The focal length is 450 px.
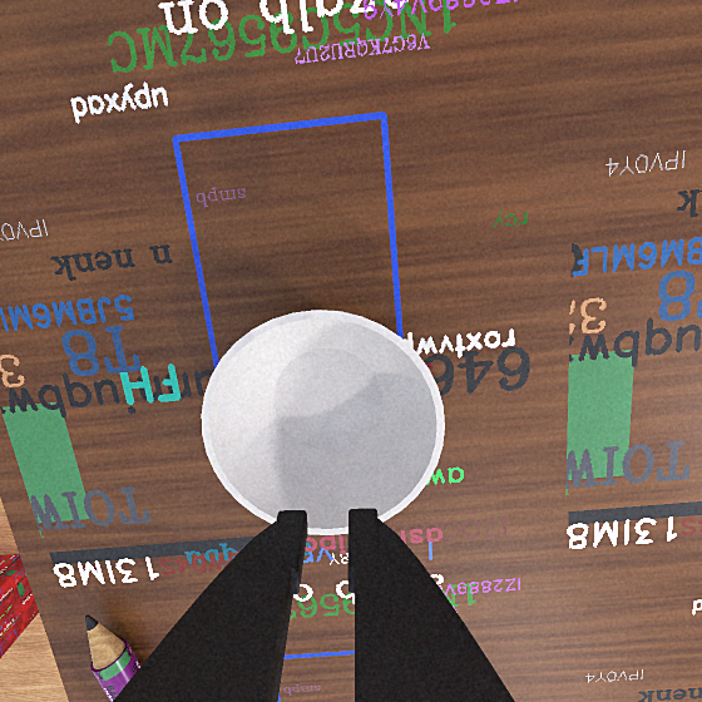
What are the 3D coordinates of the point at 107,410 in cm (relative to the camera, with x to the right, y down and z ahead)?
(-11.3, 2.8, 21.0)

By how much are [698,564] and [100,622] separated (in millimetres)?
311

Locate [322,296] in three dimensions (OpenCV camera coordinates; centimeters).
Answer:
(-1.2, -2.4, 19.5)

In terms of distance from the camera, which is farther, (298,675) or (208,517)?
(298,675)

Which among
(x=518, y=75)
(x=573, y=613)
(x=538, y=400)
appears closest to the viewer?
(x=518, y=75)

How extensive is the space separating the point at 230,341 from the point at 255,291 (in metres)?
0.026

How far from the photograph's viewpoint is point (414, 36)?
17.0 centimetres

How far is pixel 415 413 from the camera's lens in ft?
0.622

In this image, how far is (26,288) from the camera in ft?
0.644

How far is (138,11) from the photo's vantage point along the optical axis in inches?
6.66

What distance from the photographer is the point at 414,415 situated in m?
0.191

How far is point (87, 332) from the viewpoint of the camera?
201 millimetres

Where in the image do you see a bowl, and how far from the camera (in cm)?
[322, 419], 20.6 cm

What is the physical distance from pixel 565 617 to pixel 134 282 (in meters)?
0.269

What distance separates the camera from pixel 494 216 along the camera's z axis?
0.610 feet

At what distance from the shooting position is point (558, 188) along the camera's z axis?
183mm

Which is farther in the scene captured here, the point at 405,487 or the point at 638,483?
the point at 638,483

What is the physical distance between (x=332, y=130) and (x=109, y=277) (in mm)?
113
